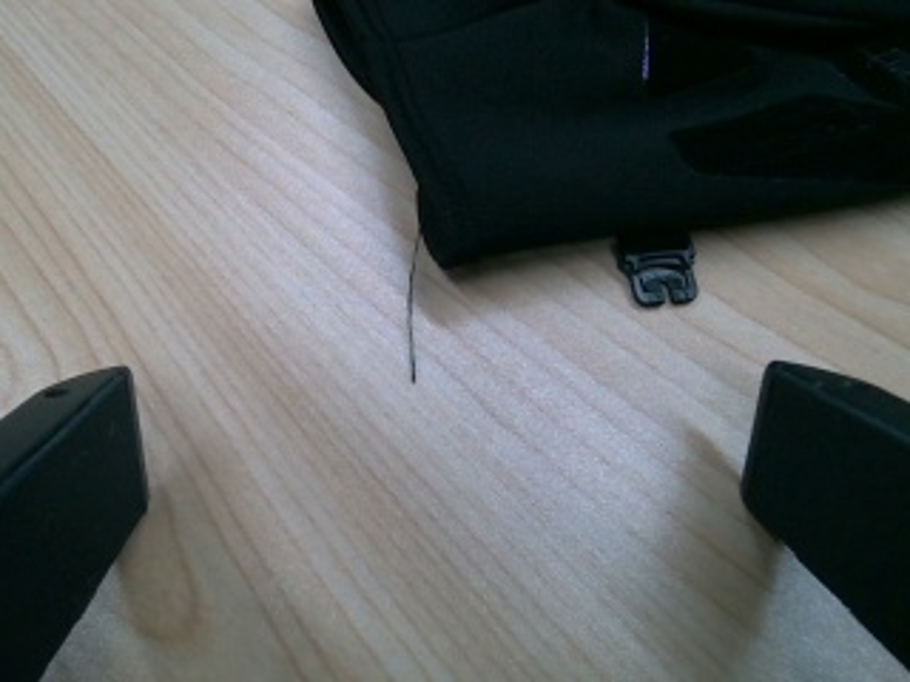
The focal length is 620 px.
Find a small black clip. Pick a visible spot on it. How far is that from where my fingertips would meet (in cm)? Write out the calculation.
Where the fingertips would meet: pixel (434, 376), depth ≈ 11.2 cm
Small black clip: pixel (655, 257), depth ≈ 11.5 cm
Forward = object depth − fingertip depth = 11.5 − 11.2 = 0.3 cm
Right of the fingertips ≈ 4.1 cm
Down from the fingertips ≈ -2.2 cm
Straight-line distance = √(forward² + right² + down²) = √(0.3² + 4.1² + (-2.2)²) = 4.7 cm
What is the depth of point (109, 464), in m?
0.073
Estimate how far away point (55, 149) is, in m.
0.129
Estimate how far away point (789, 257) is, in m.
0.117
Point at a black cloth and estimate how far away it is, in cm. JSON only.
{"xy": [598, 117], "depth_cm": 11.9}
